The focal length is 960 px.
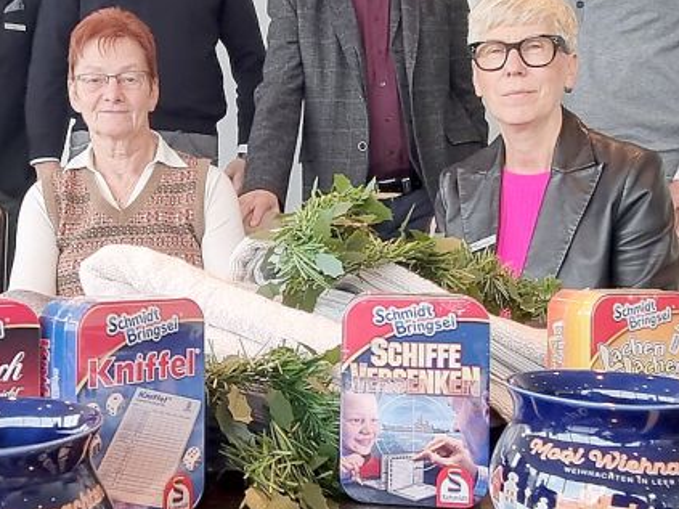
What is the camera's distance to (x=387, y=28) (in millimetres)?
2416

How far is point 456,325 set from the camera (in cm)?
69

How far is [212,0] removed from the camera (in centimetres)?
271

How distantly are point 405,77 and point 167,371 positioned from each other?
1.84 meters

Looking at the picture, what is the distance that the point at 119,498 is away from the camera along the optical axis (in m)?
0.63

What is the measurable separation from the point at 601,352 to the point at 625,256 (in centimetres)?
73

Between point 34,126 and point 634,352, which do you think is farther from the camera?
point 34,126

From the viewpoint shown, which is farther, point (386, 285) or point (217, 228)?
point (217, 228)

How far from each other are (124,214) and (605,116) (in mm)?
1108

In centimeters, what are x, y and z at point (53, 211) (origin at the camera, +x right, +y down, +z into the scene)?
(-55, -8, 180)

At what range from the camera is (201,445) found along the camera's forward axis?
67 cm

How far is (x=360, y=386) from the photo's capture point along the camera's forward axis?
691mm

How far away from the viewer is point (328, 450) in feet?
2.37

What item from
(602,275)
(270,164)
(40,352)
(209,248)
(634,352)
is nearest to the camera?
(40,352)

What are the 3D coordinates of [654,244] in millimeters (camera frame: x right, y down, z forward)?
(462, -15, 1449)

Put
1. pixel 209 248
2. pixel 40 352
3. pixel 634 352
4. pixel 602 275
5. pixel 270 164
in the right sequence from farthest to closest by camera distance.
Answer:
pixel 270 164 → pixel 209 248 → pixel 602 275 → pixel 634 352 → pixel 40 352

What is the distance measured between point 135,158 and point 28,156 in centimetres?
113

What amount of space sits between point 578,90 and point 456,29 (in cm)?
39

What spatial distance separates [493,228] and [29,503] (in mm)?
1142

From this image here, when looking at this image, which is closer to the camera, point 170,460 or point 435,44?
point 170,460

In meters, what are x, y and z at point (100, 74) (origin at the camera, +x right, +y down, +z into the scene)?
(-0.46, -0.35, 1.82)

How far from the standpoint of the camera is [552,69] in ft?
4.52

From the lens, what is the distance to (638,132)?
218cm
